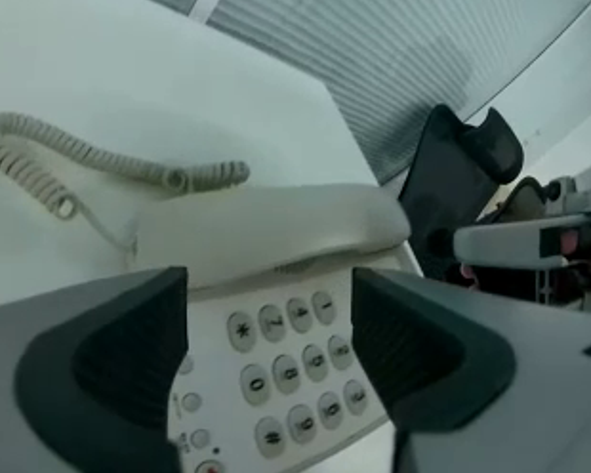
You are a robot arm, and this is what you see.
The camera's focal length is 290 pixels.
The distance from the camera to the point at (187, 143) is 24.9 cm.
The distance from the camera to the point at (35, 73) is 15.4 cm.
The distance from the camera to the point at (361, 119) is 81.4 cm.
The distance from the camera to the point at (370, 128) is 87.9 cm.
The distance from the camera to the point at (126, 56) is 22.4 cm.
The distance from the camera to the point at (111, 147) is 19.4 cm.
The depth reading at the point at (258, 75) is 37.5 cm.
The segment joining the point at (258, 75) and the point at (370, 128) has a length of 59.9 cm.
